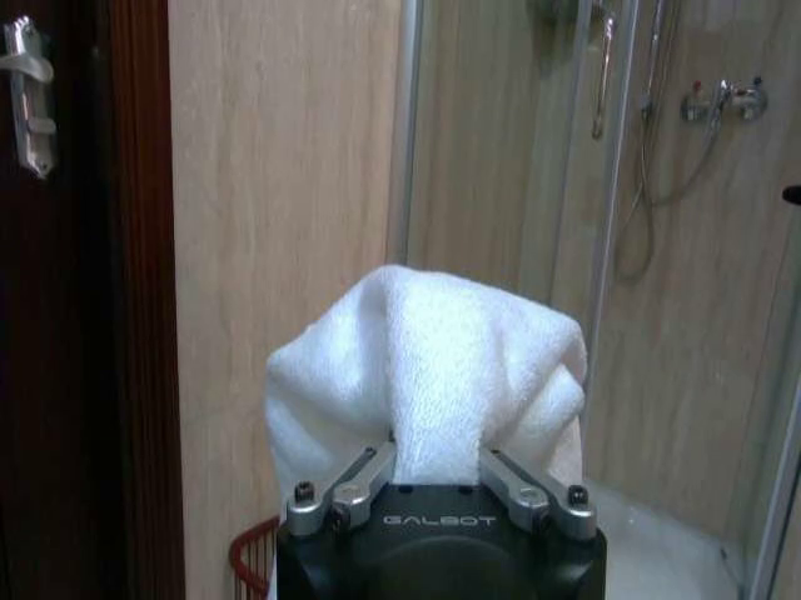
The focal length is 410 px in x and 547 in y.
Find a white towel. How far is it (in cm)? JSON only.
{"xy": [441, 359], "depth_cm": 18.2}
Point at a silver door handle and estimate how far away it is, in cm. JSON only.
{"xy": [605, 80], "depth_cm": 67.9}
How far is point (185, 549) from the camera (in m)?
0.661
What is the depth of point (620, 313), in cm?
137.9
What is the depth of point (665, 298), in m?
1.303
